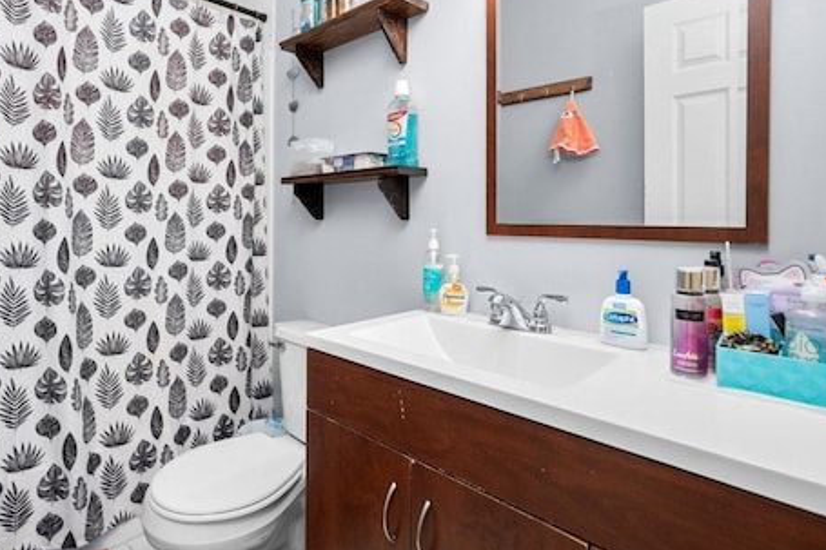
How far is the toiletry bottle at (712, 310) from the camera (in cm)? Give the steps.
Opposite edges: (709, 251), (715, 362)
Physical span ≈ 19.7 cm
Span in pixels = √((715 − 709)² + (362 − 251)²) = 111 px
Focal length ≈ 470 px
Depth = focal length × physical span / span in pixels = 470 × 19.7 / 111 = 83.4 cm
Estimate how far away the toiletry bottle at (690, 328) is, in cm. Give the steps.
Opposite edges: (690, 266), (690, 377)
Physical span ≈ 19.1 cm
Span in pixels = 377 − 266 = 111 px
Depth = focal length × physical span / span in pixels = 470 × 19.1 / 111 = 80.9 cm
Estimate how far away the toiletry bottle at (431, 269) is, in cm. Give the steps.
Opposite edges: (432, 228), (432, 310)
Physical span ≈ 23.0 cm
Span in pixels = 310 − 228 = 82 px
Depth = focal length × physical span / span in pixels = 470 × 23.0 / 82 = 131.8 cm
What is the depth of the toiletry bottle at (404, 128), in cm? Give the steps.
Opposite edges: (401, 79), (402, 166)
Physical span ≈ 25.8 cm
Span in pixels = √((402 − 401)² + (166 − 79)²) = 87 px
Depth = focal length × physical span / span in pixels = 470 × 25.8 / 87 = 139.4 cm
